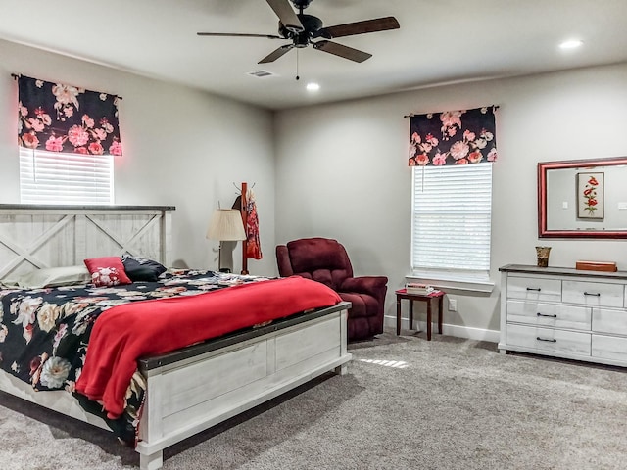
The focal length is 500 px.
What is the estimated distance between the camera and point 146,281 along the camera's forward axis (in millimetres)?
4145

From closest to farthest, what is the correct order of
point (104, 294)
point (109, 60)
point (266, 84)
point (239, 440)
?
point (239, 440) < point (104, 294) < point (109, 60) < point (266, 84)

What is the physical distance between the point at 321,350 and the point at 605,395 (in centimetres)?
205

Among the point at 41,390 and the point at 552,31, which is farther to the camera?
the point at 552,31

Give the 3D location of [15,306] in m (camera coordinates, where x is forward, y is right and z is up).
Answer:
(3.18, -1.92, -0.46)

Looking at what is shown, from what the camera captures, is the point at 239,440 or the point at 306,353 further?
the point at 306,353

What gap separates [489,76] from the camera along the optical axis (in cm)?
489

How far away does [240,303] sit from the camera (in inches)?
120

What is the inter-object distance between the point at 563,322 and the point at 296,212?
3375mm

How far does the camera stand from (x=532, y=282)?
174 inches

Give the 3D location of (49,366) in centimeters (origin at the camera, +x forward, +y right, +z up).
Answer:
(282, -150, -75)

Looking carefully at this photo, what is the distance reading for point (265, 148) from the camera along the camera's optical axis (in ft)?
21.0

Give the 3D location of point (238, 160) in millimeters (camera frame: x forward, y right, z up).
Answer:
(5988, -906, 906)

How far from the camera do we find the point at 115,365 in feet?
8.20

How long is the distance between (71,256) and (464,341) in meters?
3.83

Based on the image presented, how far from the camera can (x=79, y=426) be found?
117 inches

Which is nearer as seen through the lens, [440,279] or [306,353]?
[306,353]

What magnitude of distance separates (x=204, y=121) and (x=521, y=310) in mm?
3814

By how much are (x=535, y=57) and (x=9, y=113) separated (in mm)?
4366

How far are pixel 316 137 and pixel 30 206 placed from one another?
336 cm

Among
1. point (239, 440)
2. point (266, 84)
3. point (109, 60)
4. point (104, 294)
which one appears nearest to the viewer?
point (239, 440)

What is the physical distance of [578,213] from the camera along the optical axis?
4.57 meters

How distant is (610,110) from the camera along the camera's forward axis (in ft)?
14.5
